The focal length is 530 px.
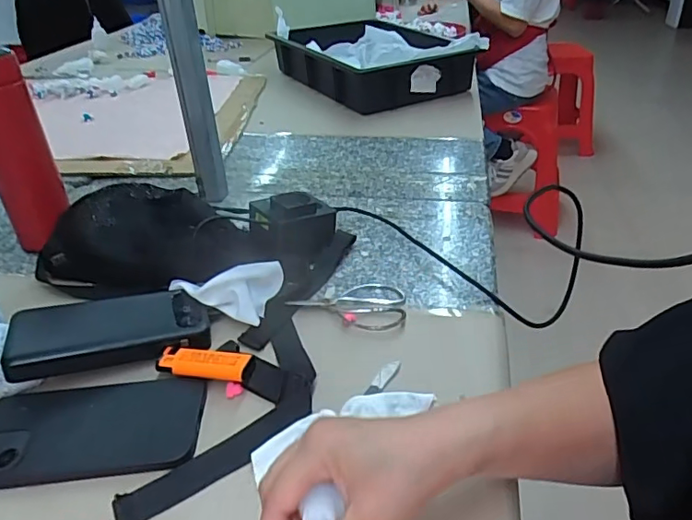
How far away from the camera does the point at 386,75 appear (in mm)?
984

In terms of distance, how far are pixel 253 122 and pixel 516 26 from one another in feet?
3.571

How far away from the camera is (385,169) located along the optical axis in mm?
812

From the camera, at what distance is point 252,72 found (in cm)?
133.4

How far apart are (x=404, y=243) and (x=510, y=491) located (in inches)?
12.72

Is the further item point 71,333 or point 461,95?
point 461,95

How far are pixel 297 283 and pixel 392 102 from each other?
591mm

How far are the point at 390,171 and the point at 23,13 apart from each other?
2221 millimetres

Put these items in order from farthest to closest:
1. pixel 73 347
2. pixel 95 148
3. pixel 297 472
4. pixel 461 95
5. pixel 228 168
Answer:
pixel 461 95, pixel 95 148, pixel 228 168, pixel 73 347, pixel 297 472

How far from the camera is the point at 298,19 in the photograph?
1848 millimetres

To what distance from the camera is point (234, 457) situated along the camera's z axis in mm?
393

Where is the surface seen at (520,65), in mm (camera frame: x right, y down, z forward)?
(587, -653, 1699)

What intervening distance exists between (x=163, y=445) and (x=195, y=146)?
41.8cm

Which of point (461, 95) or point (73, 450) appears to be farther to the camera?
point (461, 95)

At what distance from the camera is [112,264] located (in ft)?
1.891

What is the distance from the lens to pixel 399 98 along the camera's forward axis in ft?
3.384

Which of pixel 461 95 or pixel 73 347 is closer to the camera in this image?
pixel 73 347

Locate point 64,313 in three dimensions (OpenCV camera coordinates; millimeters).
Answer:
(-251, 46, 494)

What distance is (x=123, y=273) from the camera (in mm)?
577

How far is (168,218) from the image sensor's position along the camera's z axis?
0.607 metres

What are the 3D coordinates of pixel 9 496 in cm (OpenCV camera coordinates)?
(-22.7, 15.9, 38.6)

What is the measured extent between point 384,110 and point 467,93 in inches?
8.36

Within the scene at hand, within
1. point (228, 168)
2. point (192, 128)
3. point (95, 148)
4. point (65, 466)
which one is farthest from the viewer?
point (95, 148)
